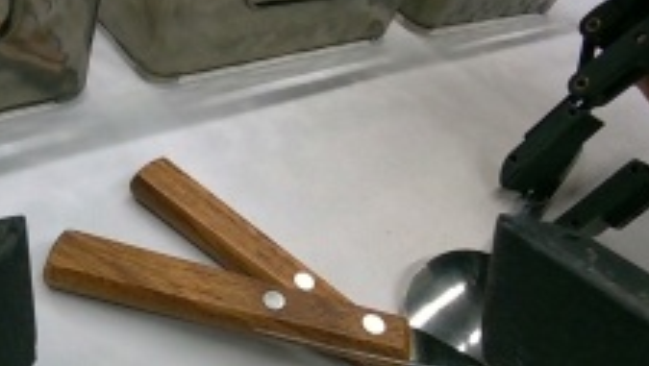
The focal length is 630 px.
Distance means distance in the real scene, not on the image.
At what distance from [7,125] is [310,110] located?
123mm

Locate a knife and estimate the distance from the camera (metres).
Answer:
[220, 295], 0.160 metres

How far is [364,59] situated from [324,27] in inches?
1.43

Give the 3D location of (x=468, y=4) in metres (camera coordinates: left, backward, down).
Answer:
(-0.077, -0.370, -0.099)

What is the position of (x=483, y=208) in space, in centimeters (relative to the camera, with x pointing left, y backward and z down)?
(-6.1, -26.2, 1.1)

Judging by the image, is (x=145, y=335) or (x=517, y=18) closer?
(x=145, y=335)

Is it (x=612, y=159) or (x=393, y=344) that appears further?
(x=612, y=159)

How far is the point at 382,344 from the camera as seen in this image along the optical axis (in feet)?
0.537

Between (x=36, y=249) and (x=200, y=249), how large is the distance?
0.048 metres

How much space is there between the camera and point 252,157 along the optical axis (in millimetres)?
230

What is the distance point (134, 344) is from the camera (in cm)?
15.6

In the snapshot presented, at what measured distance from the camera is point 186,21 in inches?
8.85

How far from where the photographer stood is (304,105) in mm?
267

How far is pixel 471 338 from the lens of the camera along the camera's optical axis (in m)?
0.202

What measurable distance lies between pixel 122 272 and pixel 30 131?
72mm

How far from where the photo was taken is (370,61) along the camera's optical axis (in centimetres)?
31.7

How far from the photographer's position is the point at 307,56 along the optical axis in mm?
298

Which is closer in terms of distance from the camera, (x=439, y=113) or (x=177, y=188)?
(x=177, y=188)
